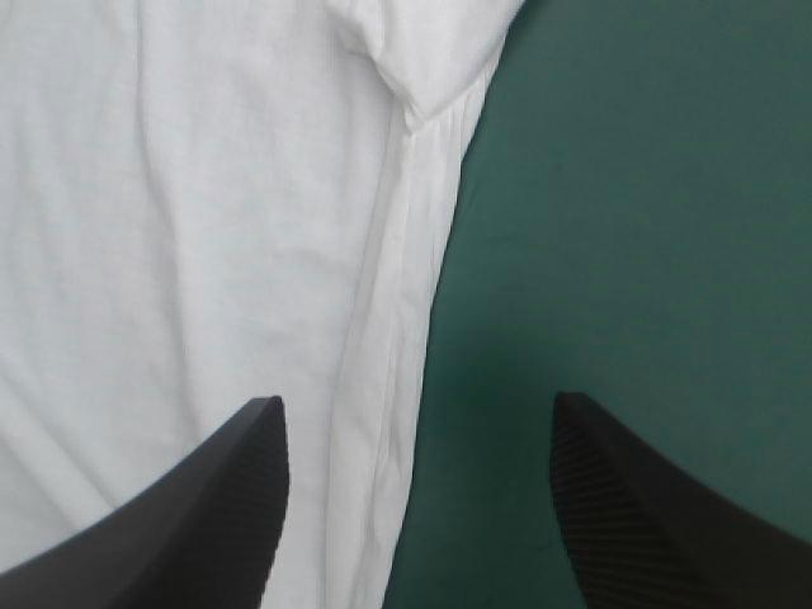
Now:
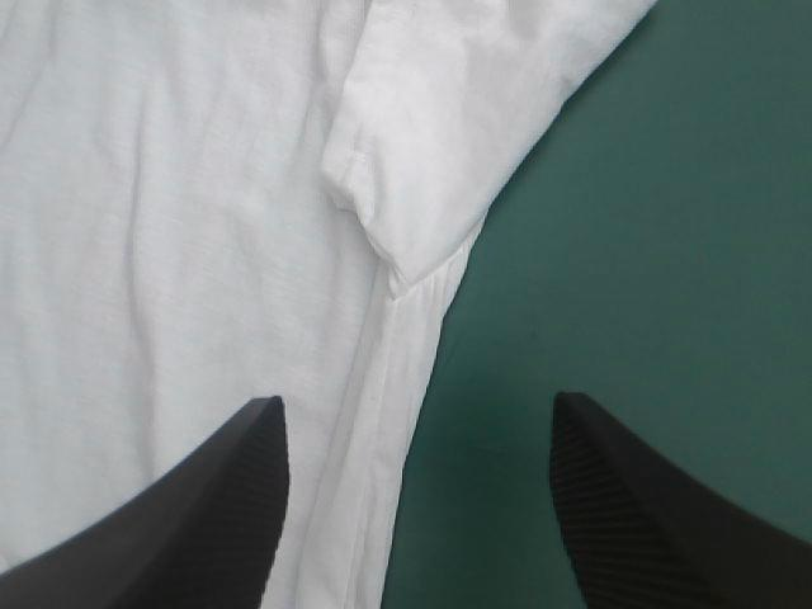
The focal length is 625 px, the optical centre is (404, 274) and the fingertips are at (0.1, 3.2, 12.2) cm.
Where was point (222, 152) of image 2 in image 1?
[224, 6]
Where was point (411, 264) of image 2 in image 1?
[427, 95]
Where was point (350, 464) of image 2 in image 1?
[377, 309]
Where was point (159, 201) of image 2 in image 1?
[164, 63]
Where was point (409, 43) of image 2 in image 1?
out of view
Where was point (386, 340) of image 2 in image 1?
[405, 178]
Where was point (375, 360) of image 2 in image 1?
[395, 199]
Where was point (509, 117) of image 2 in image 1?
out of view
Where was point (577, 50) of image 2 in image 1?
out of view
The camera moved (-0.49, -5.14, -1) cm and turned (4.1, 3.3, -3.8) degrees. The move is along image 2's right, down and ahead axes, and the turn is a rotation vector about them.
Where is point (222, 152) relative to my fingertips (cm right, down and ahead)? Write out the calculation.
Same point in image 1: (224, 6)
Lens distortion: small
Corrected for the turn = (224, 6) rotated by (-4.1, -3.3, 3.8) degrees = (207, 41)
Shift in y = 41 - 152 = -111 px
Pixels from centre = 41 - 274 = -233 px
Depth = (focal length * move down - pixels from centre * move ahead) / shift = (625 * (-5.14) - (-233) * (-1)) / (-111) = (-3212.5 - 233) / (-111) = -3445.5 / (-111) = 31.0 cm
Right of the camera = (x - centre x) * depth / focal length = (222 - 404) * 31.0 / 625 = -9.0 cm
Down from the camera = (y - centre y) * depth / focal length = (152 - 274) * 31.0 / 625 = -6.1 cm
From the fingertips = (right, down, depth) - fingertips = (-9.0, -6.1, 31.0) - (0.1, 3.2, 12.2) = (-9.1, -9.3, 18.8) cm
Would the fingertips close on that exact spot? no
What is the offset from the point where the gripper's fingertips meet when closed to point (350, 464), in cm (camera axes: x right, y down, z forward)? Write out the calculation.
Same point in image 1: (377, 309)
Lens distortion: small
Corrected for the turn = (377, 309) rotated by (-4.1, -3.3, 3.8) degrees = (337, 351)
Shift in y = 351 - 464 = -113 px
Pixels from centre = 351 - 274 = 77 px
Depth = (focal length * move down - pixels from centre * move ahead) / shift = (625 * (-5.14) - 77 * (-1)) / (-113) = (-3212.5 - (-77)) / (-113) = -3135.5 / (-113) = 27.7 cm
Right of the camera = (x - centre x) * depth / focal length = (350 - 404) * 27.7 / 625 = -2.4 cm
Down from the camera = (y - centre y) * depth / focal length = (464 - 274) * 27.7 / 625 = 8.4 cm
From the fingertips = (right, down, depth) - fingertips = (-2.4, 8.4, 27.7) - (0.1, 3.2, 12.2) = (-2.5, 5.2, 15.5) cm
Would the fingertips close on that exact spot? no
